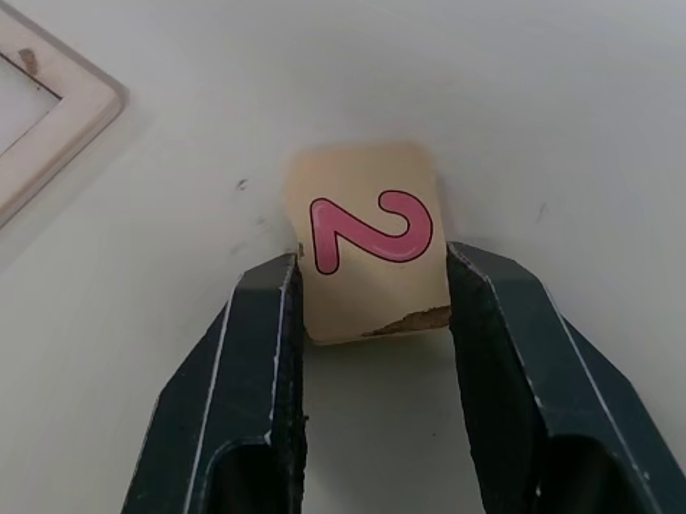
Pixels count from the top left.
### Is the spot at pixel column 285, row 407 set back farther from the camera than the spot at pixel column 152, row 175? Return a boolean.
False

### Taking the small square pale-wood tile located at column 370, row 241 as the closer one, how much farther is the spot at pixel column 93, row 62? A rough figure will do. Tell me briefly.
Depth difference is 21 mm.

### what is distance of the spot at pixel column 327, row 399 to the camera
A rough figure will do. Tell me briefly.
Roughly 95 mm.

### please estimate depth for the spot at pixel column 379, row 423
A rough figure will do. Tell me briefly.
Its depth is about 94 mm.

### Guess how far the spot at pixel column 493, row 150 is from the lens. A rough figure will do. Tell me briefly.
Its depth is about 115 mm.

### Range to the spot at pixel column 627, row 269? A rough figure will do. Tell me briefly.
Close to 107 mm.

